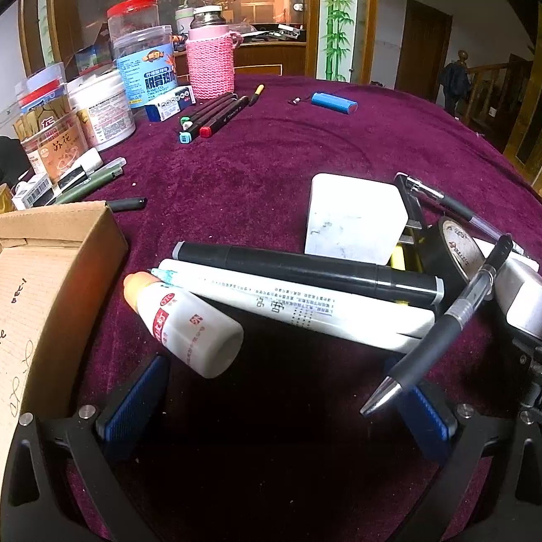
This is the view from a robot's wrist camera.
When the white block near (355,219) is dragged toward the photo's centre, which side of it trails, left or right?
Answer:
right
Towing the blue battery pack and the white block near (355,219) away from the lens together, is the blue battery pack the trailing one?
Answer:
no
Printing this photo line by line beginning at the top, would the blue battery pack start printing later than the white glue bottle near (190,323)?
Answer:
no
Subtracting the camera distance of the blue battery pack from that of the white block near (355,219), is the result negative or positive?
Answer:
negative
